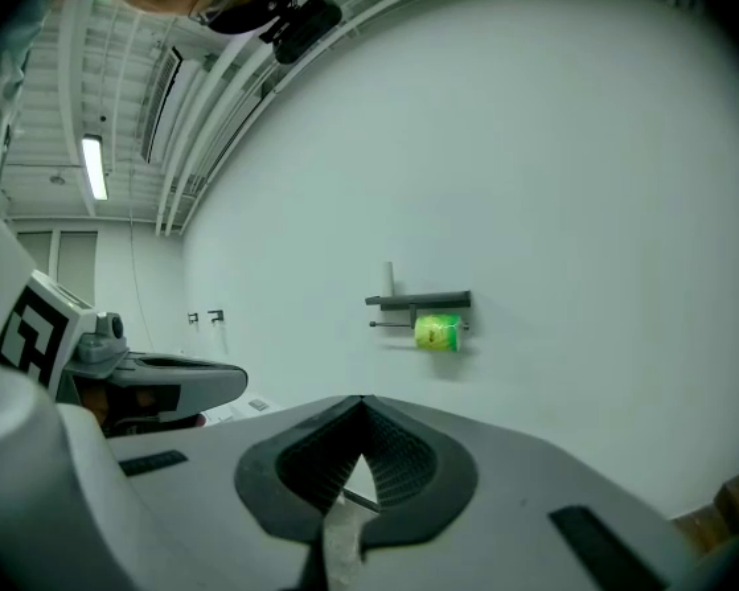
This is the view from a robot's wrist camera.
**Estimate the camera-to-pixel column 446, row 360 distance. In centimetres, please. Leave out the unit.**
55.9

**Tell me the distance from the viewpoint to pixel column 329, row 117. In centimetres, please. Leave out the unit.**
79.3

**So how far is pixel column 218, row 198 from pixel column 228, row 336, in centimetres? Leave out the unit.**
137.9

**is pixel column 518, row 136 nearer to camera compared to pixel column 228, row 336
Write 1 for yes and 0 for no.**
1

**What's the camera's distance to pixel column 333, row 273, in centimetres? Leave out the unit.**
78.7

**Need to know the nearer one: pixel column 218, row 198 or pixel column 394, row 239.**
pixel column 394, row 239

